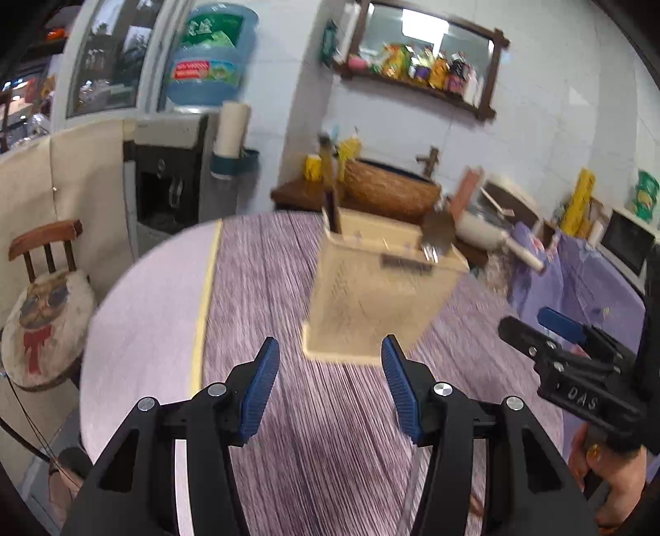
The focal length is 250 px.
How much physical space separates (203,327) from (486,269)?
0.854 m

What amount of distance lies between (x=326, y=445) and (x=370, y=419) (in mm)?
56

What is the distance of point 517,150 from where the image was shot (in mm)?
871

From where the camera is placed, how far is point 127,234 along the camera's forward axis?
2.360 ft

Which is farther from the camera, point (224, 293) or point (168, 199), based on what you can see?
point (168, 199)

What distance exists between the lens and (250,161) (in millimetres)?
725

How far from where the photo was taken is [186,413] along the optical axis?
6.4cm

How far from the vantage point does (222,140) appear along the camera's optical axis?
0.600 metres

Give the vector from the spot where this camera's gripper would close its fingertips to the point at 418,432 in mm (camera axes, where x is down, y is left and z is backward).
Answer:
(10, -25, 71)

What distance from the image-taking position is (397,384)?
8.6 centimetres

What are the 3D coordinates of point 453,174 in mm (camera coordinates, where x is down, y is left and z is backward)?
(-486, -585, -1034)

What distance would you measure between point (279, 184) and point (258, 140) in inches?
7.27

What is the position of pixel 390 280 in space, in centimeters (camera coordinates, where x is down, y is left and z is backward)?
(0.3, -5.3, -21.9)

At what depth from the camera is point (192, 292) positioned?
1.039 ft

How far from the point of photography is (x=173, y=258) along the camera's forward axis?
0.365 metres

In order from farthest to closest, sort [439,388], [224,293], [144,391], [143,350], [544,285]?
[544,285]
[224,293]
[143,350]
[144,391]
[439,388]

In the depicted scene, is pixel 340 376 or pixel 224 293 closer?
pixel 340 376

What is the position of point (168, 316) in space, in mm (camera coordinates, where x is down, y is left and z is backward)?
(50, 205, -270)

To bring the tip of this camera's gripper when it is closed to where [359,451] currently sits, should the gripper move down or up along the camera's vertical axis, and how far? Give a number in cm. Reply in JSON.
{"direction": "down", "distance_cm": 12.9}

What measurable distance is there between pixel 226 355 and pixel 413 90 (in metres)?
1.231

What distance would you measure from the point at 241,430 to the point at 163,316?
27.6 cm

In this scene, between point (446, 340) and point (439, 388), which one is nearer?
point (439, 388)

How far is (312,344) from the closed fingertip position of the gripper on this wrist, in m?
0.147

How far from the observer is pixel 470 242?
75.7 cm

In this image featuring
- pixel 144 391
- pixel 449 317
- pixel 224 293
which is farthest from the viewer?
pixel 449 317

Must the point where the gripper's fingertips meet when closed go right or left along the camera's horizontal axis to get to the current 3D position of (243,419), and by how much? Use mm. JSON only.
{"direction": "left", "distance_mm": 27}

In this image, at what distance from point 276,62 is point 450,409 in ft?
3.229
